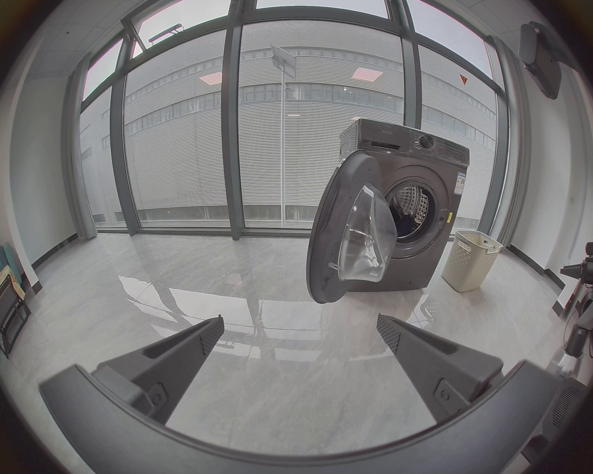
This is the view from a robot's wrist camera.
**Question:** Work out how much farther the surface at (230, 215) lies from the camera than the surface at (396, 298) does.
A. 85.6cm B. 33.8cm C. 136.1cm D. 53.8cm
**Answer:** D. 53.8cm

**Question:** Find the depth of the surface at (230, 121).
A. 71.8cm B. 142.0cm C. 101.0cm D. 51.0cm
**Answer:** C. 101.0cm

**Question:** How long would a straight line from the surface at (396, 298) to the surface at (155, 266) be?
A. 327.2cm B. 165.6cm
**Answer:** B. 165.6cm

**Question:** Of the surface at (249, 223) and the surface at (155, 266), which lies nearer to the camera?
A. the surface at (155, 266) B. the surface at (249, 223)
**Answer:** A. the surface at (155, 266)

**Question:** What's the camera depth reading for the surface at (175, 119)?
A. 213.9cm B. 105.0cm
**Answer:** B. 105.0cm

